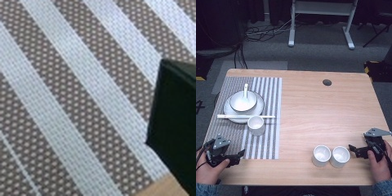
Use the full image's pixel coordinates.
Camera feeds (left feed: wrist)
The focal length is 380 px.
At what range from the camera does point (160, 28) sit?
0.159 m

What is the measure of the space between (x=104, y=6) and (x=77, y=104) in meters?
0.046

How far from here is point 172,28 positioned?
0.161 metres

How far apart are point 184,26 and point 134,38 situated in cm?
2.3

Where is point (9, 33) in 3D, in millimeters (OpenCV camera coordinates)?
(-33, -24, 139)

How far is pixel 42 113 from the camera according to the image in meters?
0.129

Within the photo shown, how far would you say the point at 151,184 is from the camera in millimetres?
130

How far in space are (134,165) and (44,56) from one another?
49mm

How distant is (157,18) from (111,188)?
0.239 ft

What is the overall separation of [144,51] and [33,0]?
0.154ft

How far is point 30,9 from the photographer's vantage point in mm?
146

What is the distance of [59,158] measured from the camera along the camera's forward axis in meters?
0.124

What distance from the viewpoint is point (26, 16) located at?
0.145m

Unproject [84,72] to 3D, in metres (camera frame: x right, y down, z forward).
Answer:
(-0.006, -0.010, 0.141)

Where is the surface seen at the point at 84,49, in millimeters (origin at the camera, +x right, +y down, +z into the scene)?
(-6, -18, 145)

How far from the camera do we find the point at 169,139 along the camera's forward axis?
106 mm

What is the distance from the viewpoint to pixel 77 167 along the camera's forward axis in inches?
4.91

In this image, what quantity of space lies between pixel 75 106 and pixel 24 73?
21mm
